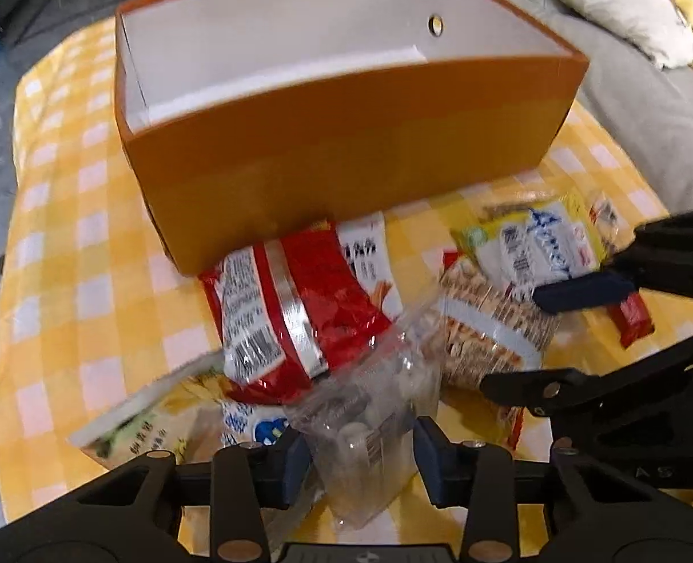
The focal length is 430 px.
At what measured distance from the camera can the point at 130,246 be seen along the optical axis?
272mm

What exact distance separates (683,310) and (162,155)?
37.5 cm

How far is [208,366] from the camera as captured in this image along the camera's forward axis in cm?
19.8

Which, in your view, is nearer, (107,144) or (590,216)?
(590,216)

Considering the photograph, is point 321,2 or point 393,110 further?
point 321,2

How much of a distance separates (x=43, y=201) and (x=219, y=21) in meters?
0.213

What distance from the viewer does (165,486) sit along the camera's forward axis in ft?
0.258

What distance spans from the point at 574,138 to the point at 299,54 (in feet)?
0.926

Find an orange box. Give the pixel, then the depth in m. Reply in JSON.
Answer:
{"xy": [341, 138], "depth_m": 0.220}

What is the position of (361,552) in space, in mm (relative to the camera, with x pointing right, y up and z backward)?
(2, -42, -57)

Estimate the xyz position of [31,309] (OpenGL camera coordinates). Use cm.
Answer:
(-21.9, -1.3, -23.7)

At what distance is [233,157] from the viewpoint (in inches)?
7.81

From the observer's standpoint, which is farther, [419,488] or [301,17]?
[301,17]

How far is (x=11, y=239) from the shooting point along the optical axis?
276 mm

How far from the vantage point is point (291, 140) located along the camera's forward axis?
0.679 ft

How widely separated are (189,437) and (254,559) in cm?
11.0

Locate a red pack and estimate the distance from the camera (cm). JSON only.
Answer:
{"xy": [296, 316], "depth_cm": 19.0}

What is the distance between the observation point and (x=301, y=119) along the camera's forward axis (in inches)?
7.78

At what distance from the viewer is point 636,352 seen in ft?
0.809

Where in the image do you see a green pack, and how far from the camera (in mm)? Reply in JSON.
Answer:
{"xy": [135, 424], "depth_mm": 146}
